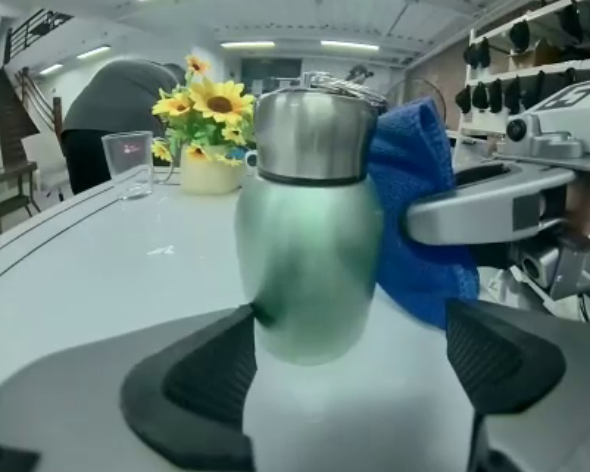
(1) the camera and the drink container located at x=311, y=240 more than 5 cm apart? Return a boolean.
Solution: true
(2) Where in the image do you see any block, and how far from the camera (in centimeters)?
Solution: I can't find the block in this picture.
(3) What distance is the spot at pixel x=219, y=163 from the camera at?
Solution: ~32.1 cm
